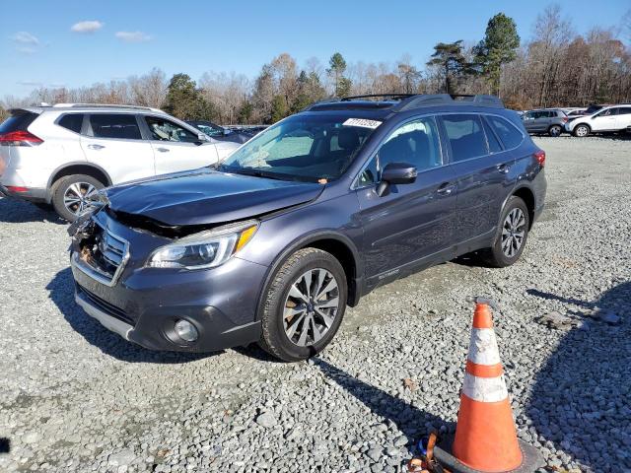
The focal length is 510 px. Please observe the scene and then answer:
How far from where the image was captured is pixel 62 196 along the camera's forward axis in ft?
25.2

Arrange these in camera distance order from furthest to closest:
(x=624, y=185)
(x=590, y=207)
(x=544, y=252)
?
(x=624, y=185) > (x=590, y=207) > (x=544, y=252)

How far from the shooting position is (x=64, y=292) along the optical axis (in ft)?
16.7

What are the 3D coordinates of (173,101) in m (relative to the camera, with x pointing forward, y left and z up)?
(50.03, 13.96, 13.19)

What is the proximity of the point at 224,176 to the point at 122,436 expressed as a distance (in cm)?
211

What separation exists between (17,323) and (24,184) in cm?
370

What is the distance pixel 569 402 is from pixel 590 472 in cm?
65

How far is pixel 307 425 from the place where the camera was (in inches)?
117

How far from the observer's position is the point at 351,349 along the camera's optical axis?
12.7ft

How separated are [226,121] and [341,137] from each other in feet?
196

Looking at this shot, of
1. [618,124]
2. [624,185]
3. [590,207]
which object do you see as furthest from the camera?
[618,124]

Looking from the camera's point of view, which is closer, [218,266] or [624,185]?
[218,266]

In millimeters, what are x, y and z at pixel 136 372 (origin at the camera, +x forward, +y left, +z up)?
(3582, 1256, -958)

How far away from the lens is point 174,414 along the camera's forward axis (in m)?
3.11

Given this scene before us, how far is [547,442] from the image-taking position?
2.76m

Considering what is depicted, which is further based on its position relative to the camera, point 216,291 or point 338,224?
point 338,224

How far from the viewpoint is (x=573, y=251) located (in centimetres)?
642

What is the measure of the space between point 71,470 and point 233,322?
115cm

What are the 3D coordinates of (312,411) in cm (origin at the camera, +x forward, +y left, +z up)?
(310, 2, -106)

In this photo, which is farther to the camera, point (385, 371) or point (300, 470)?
point (385, 371)

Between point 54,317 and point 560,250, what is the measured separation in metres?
5.77

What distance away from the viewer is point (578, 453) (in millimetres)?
2660

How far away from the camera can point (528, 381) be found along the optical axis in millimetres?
3377
